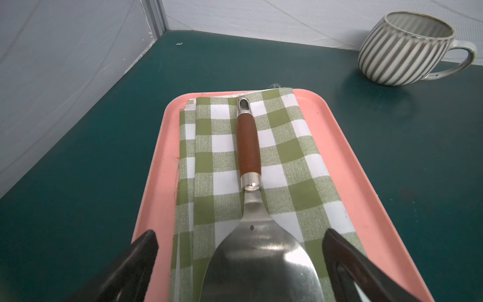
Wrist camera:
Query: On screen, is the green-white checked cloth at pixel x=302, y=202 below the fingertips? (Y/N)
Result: N.
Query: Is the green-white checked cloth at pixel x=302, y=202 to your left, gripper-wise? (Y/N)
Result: N
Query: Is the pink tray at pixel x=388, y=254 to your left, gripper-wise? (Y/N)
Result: N
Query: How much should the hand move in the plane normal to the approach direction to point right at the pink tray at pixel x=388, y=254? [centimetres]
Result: The gripper should go 12.5cm to the right and 5.2cm down.
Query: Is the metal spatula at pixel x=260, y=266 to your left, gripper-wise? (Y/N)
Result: N
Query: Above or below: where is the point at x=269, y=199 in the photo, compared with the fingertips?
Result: In the photo, the point at x=269, y=199 is above the fingertips.
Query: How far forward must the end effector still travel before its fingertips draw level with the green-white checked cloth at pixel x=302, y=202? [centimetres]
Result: Close to 5.3cm.
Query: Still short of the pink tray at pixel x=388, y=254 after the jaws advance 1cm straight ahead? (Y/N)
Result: Y
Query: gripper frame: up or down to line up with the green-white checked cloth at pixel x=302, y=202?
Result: The gripper should go down.
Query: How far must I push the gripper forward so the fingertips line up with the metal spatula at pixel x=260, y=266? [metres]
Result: 0.006m in the pointing direction.
